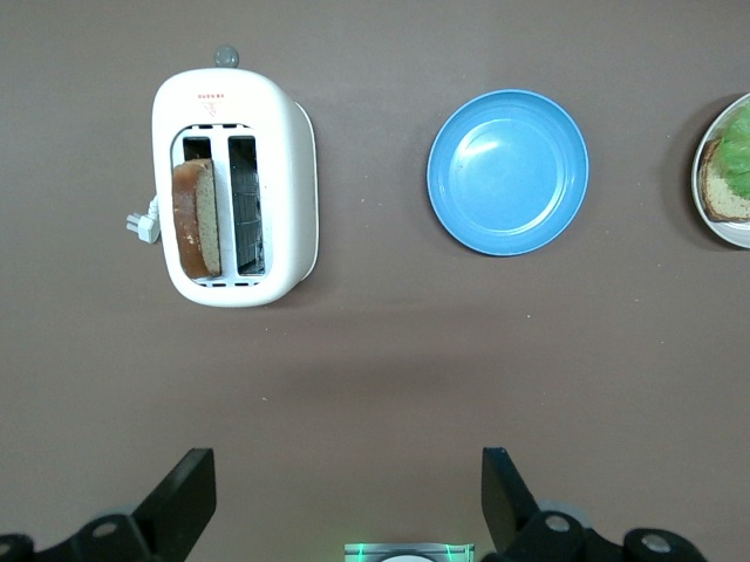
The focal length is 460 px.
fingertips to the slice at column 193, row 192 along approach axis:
21.6 cm
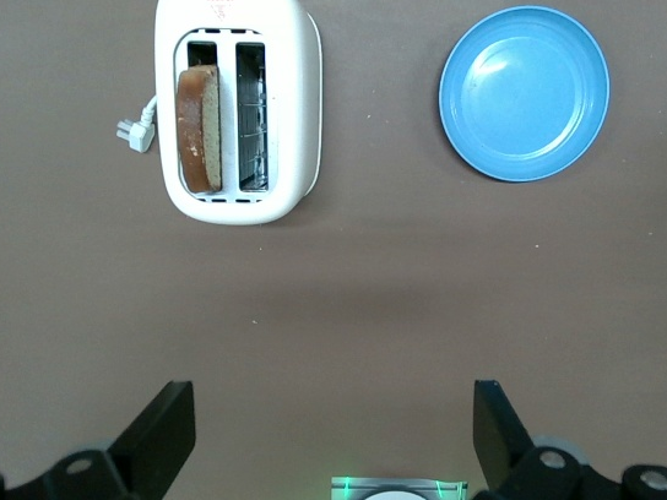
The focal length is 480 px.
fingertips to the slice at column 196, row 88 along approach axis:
21.0 cm
